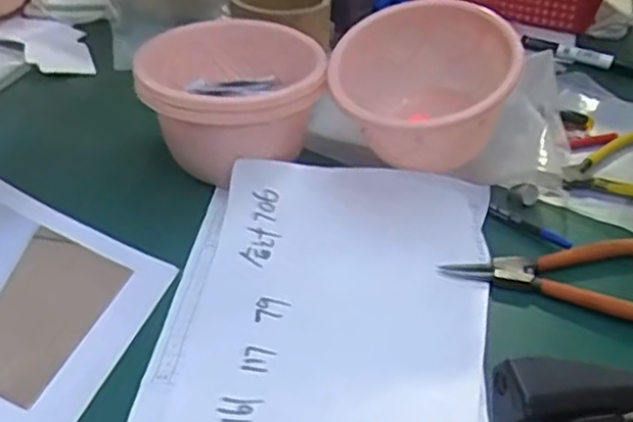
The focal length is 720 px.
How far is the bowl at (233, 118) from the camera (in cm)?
60.7
